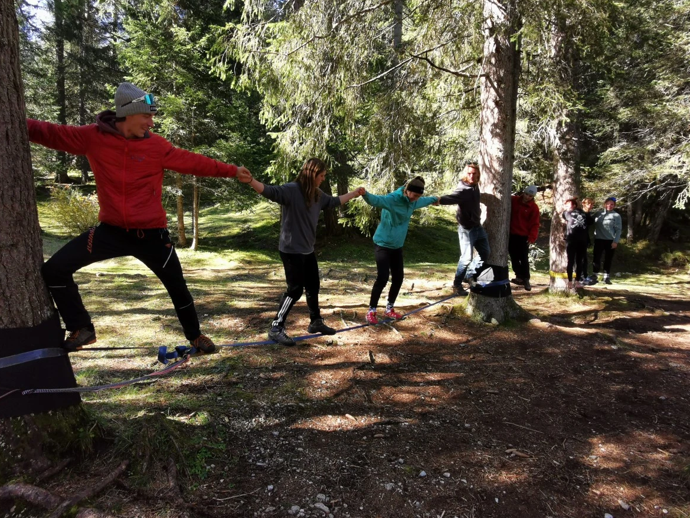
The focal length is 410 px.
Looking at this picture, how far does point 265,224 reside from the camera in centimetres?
1853

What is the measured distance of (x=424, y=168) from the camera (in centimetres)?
1262

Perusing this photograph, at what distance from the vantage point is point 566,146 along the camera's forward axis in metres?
9.24

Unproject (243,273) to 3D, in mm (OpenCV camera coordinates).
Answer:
(-2969, 426, 11757)

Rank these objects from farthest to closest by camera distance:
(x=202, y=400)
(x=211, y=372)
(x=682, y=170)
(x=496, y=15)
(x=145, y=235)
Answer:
(x=682, y=170) > (x=496, y=15) > (x=211, y=372) > (x=202, y=400) > (x=145, y=235)

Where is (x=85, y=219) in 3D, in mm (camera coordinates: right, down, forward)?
(-9574, -1464, 14669)

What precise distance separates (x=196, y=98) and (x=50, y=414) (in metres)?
12.4

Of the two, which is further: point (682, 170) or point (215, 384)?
point (682, 170)

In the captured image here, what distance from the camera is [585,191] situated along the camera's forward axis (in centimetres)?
1427

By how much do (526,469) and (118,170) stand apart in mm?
3919

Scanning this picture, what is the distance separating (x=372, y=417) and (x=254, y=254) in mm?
11236

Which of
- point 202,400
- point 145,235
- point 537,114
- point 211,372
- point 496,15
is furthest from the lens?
point 537,114

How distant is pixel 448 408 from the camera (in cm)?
421

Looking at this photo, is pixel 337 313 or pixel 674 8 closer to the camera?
pixel 337 313

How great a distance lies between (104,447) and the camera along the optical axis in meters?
2.86

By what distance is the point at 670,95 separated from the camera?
12037mm

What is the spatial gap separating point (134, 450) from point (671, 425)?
4.91 meters

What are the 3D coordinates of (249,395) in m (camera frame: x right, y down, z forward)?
(-0.99, 1.41, 4.19)

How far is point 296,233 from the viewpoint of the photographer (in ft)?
14.5

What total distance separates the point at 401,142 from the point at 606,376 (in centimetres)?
506

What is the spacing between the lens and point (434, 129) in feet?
27.2

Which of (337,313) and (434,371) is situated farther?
(337,313)

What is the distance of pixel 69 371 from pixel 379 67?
1057 cm
